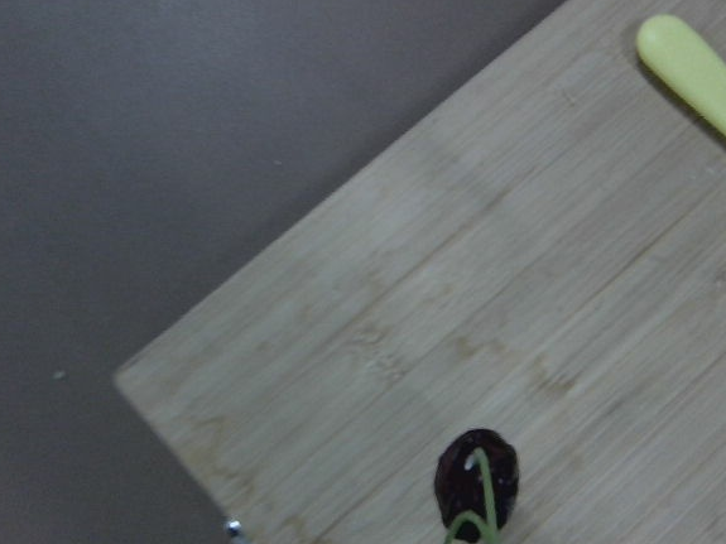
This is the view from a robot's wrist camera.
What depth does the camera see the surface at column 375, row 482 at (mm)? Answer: Approximately 193 millimetres.
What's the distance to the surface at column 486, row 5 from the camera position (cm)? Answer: Approximately 22.6 centimetres.
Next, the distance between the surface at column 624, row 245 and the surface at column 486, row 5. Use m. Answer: Approximately 0.107 metres.
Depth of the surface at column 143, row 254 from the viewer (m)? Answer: Approximately 0.215 metres.
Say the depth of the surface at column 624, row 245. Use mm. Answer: Approximately 203 millimetres.
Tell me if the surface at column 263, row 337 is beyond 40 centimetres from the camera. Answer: Nope.
